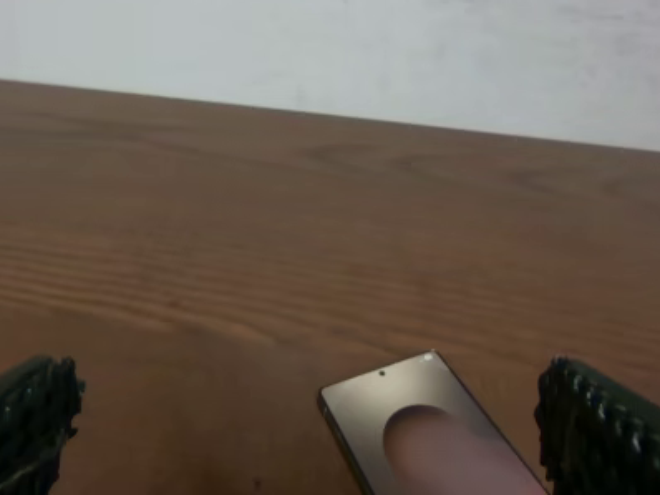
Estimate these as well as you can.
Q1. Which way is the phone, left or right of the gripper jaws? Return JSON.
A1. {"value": "right"}

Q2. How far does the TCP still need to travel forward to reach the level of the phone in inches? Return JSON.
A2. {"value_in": 4.3}

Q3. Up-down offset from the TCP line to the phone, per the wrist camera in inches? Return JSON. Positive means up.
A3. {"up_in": -5.9}

